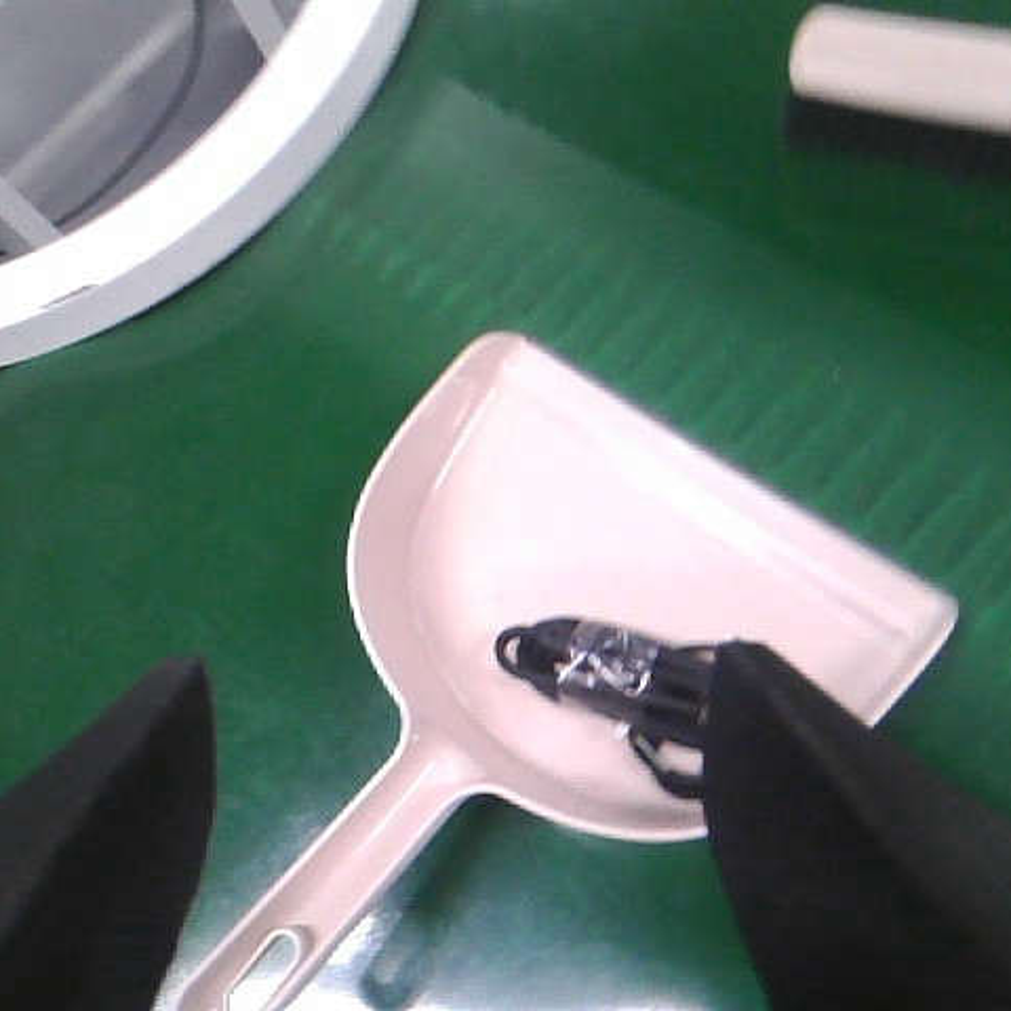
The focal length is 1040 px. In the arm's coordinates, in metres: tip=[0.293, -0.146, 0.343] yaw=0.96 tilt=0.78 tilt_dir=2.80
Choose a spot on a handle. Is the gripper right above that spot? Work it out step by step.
Handle: pixel (333, 883)
Going straight down, the gripper lands at: (646, 815)
Offset right in the picture ~ -0.104 m
Offset up in the picture ~ -0.023 m
Picture right, in the arm's axes = (cos(yaw), sin(yaw)) = (cos(0.96), sin(0.96)) = (0.574, 0.819)
Picture up, in the arm's axes = (-sin(yaw), cos(yaw)) = (-0.819, 0.574)
Move = offset right * picture right + offset up * picture up = -0.104 * (0.574, 0.819) + (-0.023) * (-0.819, 0.574) = (-0.041, -0.098) m
Target = tip + move = (0.293, -0.146) + (-0.041, -0.098) = (0.252, -0.244) m
Distance to move = sqrt((-0.041)**2 + (-0.098)**2) = 0.106 m
Lined up (within 0.02 m)? 0.106 >= 0.02, so no
